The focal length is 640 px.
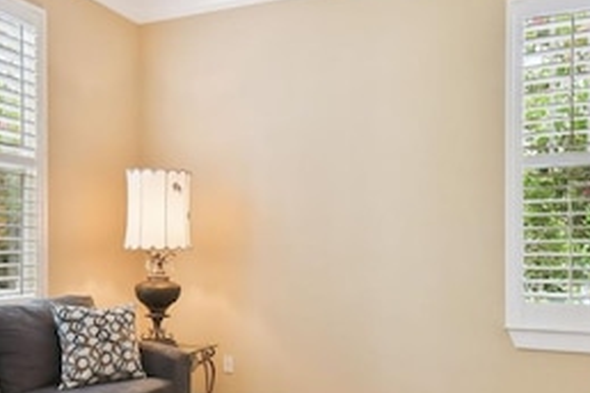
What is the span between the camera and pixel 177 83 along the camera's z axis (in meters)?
4.75

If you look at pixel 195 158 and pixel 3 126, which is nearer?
pixel 3 126

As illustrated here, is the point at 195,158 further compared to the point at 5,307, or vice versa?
the point at 195,158

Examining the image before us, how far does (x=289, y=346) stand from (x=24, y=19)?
8.50ft

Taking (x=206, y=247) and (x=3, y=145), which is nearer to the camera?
(x=3, y=145)

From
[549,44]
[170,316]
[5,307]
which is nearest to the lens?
[5,307]

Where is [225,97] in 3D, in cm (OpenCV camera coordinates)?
(-51, -68, 458)

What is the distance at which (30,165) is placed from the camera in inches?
148

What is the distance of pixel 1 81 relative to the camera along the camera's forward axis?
3580mm

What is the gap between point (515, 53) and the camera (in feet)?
12.5

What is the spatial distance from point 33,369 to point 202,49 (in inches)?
102

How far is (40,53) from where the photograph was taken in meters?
3.87

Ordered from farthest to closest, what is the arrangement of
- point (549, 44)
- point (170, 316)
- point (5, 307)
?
point (170, 316), point (549, 44), point (5, 307)

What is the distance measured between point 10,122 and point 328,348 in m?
2.38

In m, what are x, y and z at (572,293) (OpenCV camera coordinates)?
(1.50, 0.55, 3.54)

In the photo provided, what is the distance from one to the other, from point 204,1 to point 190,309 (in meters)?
2.18

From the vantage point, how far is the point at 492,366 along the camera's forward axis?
146 inches

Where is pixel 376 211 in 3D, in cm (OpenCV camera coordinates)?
(50, 11, 409)

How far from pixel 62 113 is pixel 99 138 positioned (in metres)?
0.37

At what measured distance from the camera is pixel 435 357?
3.84 meters

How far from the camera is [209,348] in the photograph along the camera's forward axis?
4.15 m

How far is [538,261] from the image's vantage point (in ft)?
11.9

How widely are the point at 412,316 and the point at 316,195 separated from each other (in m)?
1.00
